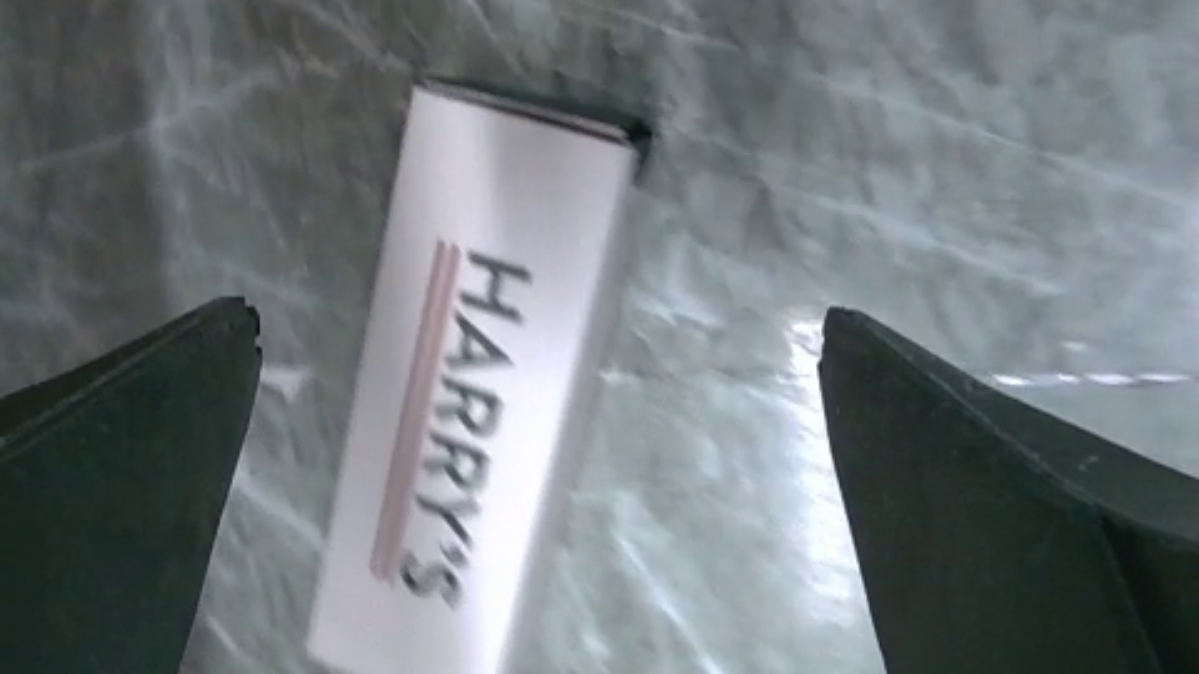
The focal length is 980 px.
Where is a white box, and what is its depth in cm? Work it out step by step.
Position in the image: (505, 230)
Edge pixels: (358, 386), (578, 429)
Size in the image = sqrt((578 - 358)^2 + (429 - 386)^2) = 224 px
True size ≈ 5.9 cm
Depth = focal length * true size / size in the image = 980 * 5.9 / 224 = 25.8 cm
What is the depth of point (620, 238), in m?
0.244
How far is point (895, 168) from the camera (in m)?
0.239
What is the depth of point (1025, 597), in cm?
8.1
